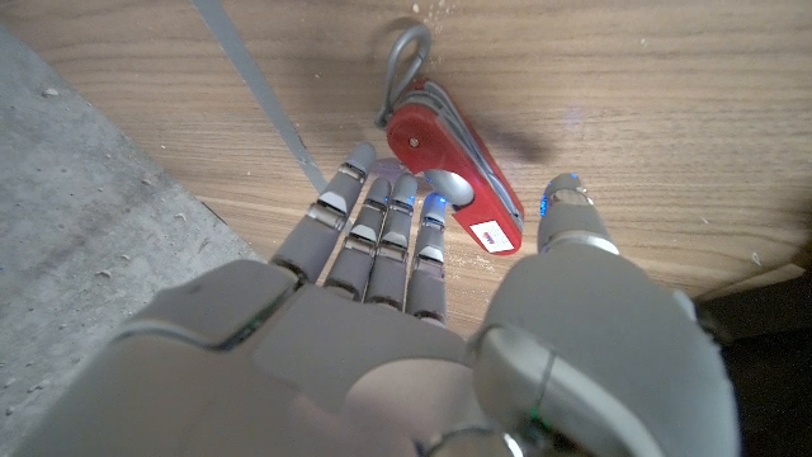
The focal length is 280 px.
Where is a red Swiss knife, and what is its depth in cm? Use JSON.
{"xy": [435, 144], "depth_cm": 13.6}
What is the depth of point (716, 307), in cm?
19.3
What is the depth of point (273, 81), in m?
0.173
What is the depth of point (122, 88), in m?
0.226
